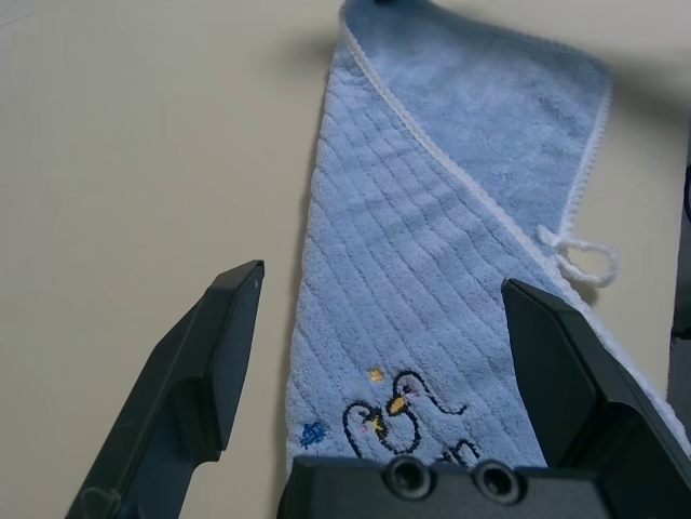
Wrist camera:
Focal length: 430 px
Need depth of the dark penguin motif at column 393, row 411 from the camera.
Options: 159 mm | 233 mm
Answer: 233 mm
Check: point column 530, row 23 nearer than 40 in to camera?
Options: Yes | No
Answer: Yes
